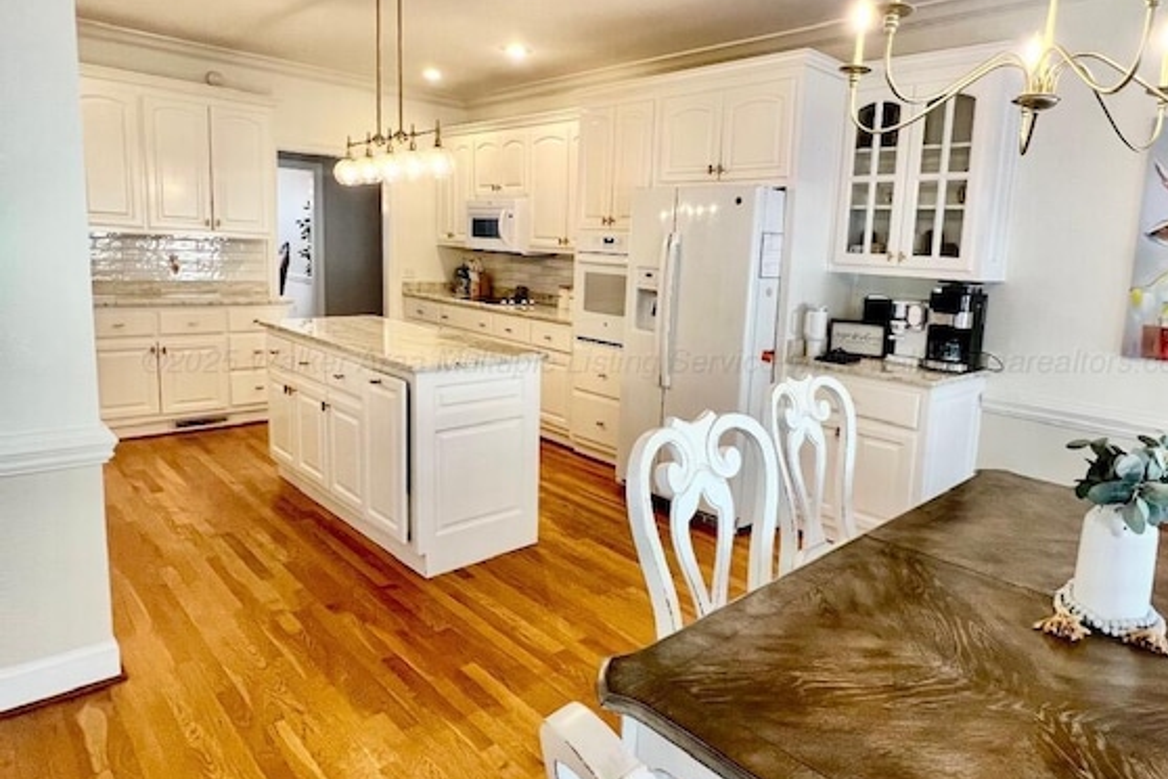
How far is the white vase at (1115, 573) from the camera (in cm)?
126.2
